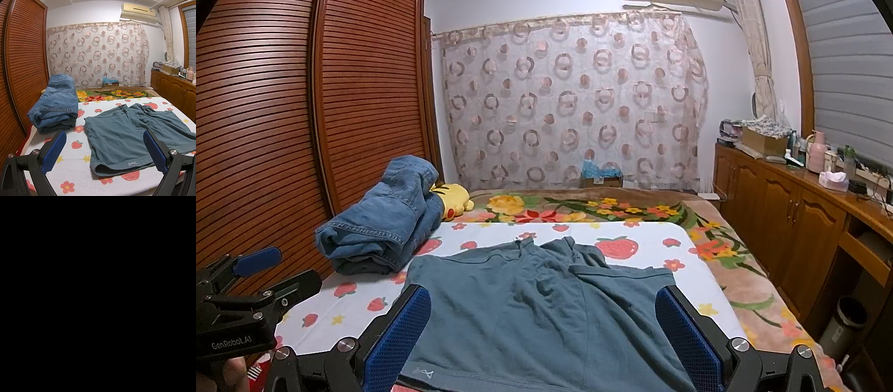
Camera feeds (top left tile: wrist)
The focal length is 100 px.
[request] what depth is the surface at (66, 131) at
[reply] It's 33.7cm away.
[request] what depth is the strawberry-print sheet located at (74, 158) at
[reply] It's 23.5cm away.
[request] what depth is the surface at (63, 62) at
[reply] It's 202.1cm away.
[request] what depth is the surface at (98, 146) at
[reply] It's 25.1cm away.
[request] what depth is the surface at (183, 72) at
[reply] It's 136.1cm away.
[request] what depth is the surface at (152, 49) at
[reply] It's 192.5cm away.
